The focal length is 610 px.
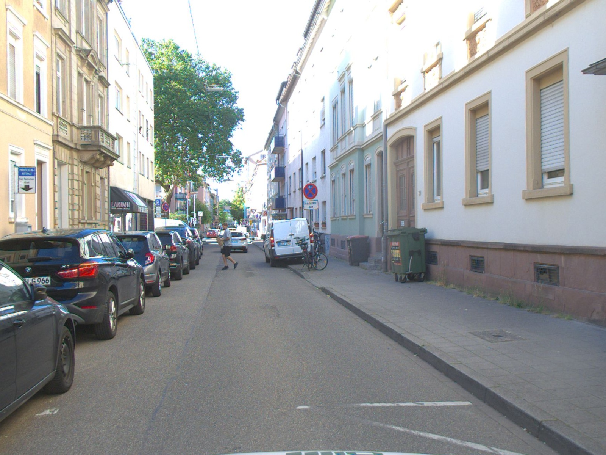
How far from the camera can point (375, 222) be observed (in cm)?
2242

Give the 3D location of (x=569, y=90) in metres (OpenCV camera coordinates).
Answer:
(4.09, -2.01, 9.37)

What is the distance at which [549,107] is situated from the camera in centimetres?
1032

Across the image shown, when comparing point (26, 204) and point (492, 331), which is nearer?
point (492, 331)

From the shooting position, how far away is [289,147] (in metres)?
54.3

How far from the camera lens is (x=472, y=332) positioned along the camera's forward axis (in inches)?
329

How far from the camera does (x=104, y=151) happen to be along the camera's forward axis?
25539 mm

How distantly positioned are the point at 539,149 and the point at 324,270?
37.8 feet

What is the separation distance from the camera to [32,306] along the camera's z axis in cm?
508

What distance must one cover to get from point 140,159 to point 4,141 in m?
26.2

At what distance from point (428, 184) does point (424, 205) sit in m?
0.57

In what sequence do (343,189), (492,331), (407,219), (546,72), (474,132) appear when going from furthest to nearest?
(343,189)
(407,219)
(474,132)
(546,72)
(492,331)

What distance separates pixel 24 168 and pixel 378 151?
37.8 ft

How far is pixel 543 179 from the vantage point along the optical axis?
1054 centimetres

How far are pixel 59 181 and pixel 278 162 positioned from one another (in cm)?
4194

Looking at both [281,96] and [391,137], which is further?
[281,96]

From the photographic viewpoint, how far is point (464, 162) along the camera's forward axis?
1376 cm

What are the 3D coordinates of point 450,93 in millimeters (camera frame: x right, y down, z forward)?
(3511, -3046, 14528)

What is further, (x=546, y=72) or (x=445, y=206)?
(x=445, y=206)

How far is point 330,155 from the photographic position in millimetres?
32485

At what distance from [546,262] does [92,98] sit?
23346 millimetres

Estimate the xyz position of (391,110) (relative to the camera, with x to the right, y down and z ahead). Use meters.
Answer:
(2.86, -3.62, 19.80)

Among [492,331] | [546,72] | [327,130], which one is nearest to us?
[492,331]
